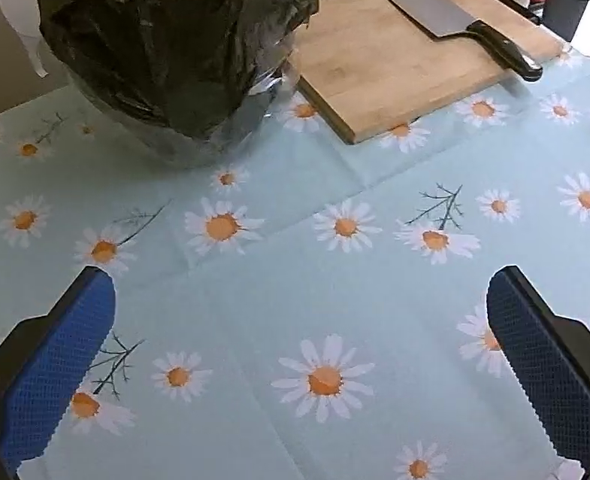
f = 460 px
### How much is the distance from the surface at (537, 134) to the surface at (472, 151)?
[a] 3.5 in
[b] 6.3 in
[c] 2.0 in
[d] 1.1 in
a

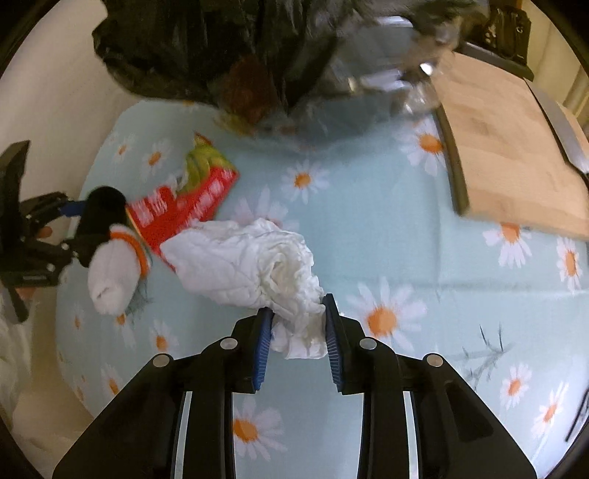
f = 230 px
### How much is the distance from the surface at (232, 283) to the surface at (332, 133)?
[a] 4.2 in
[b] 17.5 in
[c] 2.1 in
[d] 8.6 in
a

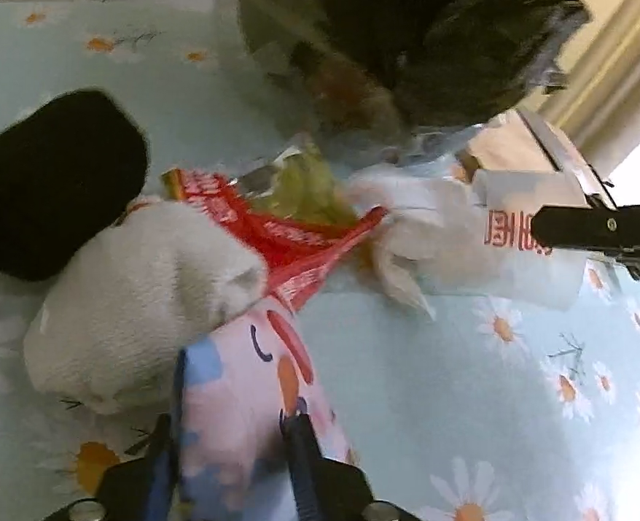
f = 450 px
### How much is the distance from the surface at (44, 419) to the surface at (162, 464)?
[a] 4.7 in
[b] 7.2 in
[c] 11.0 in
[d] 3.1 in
d

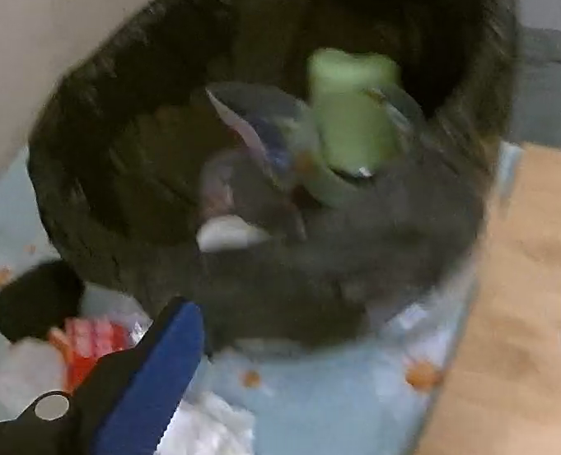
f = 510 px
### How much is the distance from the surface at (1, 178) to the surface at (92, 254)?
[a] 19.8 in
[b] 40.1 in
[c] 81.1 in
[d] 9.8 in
a

